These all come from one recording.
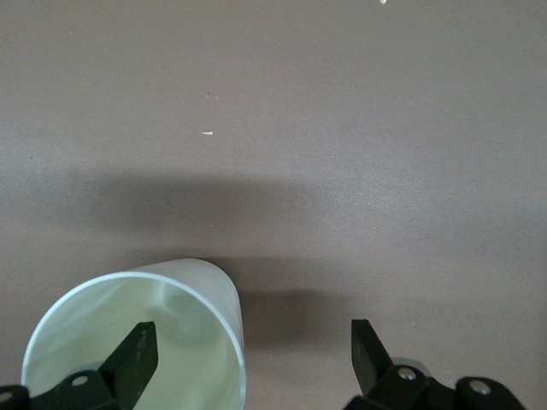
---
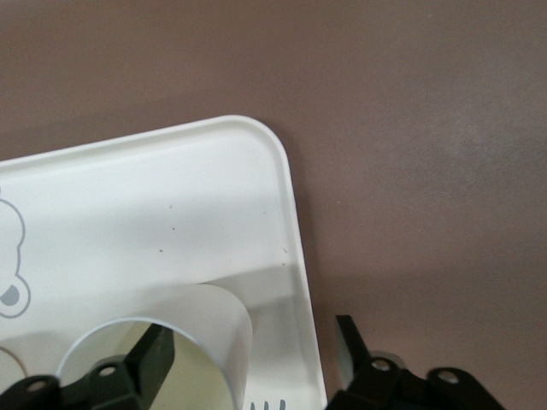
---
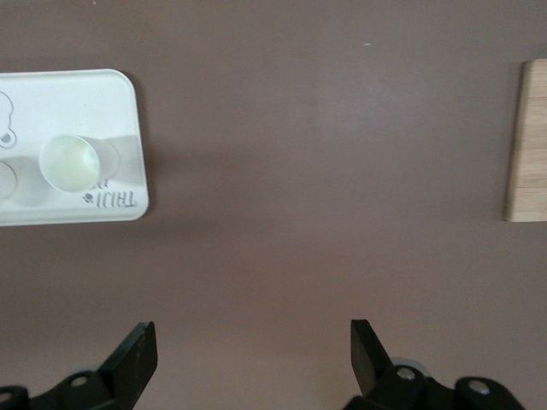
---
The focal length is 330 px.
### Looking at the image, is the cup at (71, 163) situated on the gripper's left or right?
Left.

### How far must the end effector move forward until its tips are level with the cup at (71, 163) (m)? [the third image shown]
0.310 m.

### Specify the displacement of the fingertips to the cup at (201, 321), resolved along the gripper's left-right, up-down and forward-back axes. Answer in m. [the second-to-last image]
0.023 m to the left; 0.008 m up; 0.012 m back.

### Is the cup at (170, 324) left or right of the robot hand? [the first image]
Left.

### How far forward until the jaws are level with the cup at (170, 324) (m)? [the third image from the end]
0.027 m.

